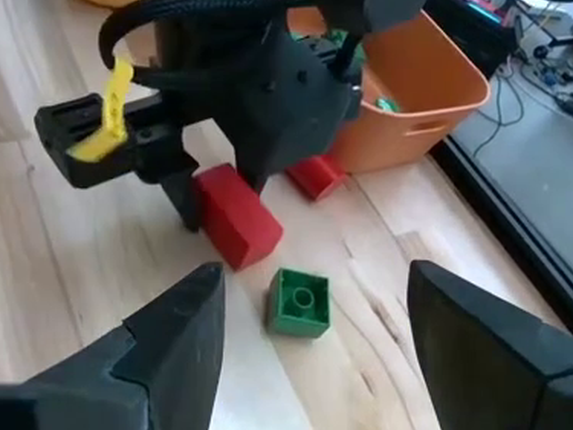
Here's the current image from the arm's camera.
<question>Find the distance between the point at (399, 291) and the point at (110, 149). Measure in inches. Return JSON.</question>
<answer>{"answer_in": 8.6}</answer>
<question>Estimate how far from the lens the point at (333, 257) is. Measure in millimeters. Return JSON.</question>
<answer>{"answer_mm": 345}</answer>
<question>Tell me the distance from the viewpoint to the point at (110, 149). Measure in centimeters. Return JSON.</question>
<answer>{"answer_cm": 22.1}</answer>
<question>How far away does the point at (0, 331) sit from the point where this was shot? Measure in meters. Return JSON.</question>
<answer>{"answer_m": 0.242}</answer>
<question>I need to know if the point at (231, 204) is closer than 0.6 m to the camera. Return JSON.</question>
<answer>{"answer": true}</answer>
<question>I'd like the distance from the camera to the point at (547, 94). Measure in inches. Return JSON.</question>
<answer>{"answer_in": 105.3}</answer>
